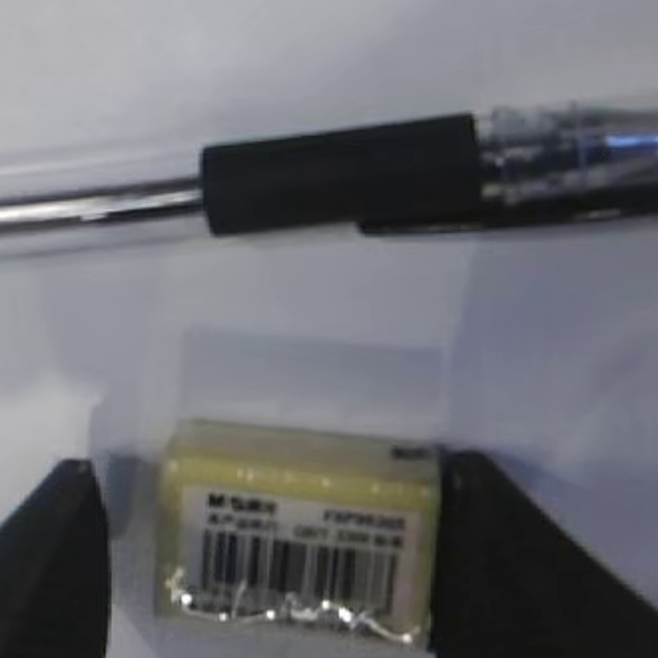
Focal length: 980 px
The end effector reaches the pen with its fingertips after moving 0.007 meters right, 0.041 meters up and 0.004 meters back.
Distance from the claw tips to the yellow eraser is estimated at 0.015 meters.
